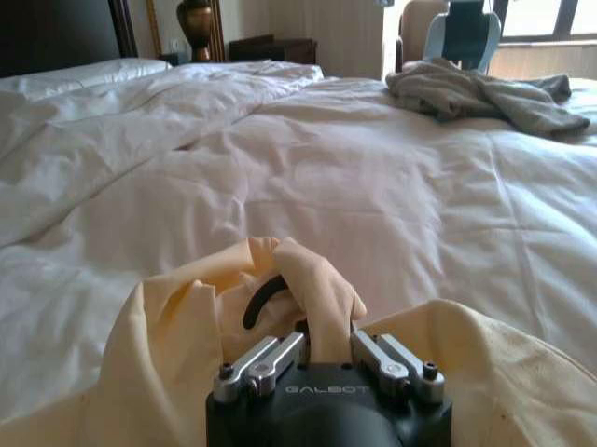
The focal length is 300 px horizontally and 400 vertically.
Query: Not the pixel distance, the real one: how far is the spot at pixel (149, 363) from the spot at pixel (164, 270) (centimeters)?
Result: 18.1 cm
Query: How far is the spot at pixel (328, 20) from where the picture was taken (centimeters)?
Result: 297.0 cm
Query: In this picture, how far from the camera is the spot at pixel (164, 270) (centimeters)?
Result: 36.7 cm
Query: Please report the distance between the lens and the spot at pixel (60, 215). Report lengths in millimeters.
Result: 473 mm
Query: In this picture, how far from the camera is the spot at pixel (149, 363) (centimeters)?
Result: 20.1 cm
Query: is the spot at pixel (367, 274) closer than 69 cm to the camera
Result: Yes
